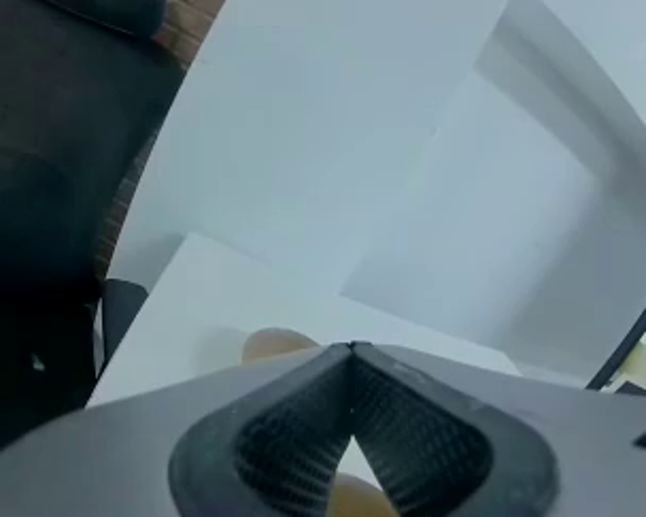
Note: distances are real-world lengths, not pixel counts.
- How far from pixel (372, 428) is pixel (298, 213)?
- Best guess: 47.0 cm.
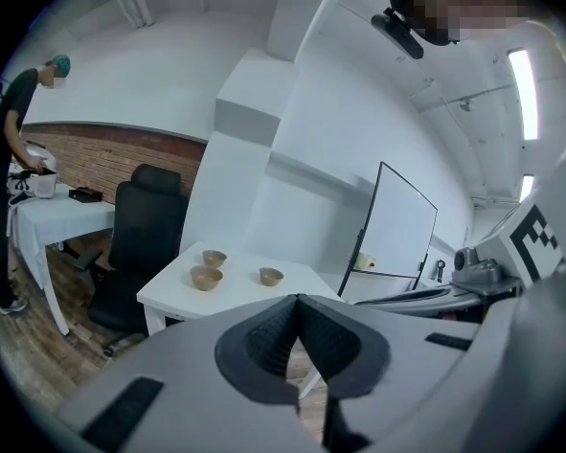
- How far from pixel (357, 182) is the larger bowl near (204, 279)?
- Best guess: 123.3 cm.
